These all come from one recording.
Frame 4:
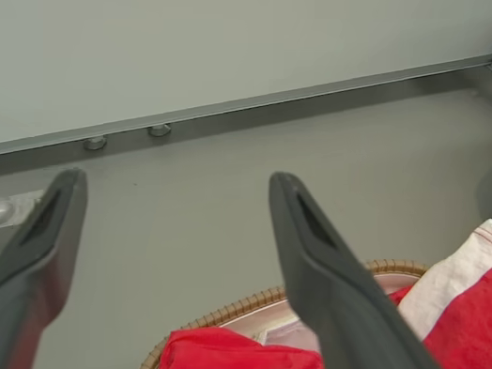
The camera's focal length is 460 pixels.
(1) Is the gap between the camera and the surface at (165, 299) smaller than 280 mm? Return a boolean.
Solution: false
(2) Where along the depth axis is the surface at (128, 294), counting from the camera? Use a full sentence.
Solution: The surface at (128, 294) lies at roughly 543 mm from the camera.
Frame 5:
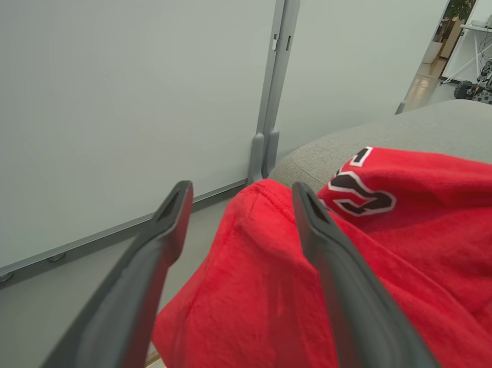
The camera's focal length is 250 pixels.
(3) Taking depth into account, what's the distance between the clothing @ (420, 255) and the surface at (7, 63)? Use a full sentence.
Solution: The 3D distance between the clothing @ (420, 255) and the surface at (7, 63) comes to 507 mm.
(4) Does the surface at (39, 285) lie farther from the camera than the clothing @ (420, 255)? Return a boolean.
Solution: true
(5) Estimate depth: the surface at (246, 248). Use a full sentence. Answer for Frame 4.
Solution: Seen from the camera, the surface at (246, 248) lies at a depth of 600 mm.
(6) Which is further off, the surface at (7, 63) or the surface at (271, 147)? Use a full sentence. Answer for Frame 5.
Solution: Seen from the camera, of the surface at (7, 63) and the surface at (271, 147) the further one is the surface at (271, 147).
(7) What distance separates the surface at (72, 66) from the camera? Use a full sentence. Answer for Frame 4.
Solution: Looking through the camera, the surface at (72, 66) is about 542 mm away.
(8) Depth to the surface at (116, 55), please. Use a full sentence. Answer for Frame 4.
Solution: The range from the camera to the surface at (116, 55) is 555 mm.
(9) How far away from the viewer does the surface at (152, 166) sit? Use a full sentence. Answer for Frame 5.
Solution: Looking through the camera, the surface at (152, 166) is about 575 mm away.
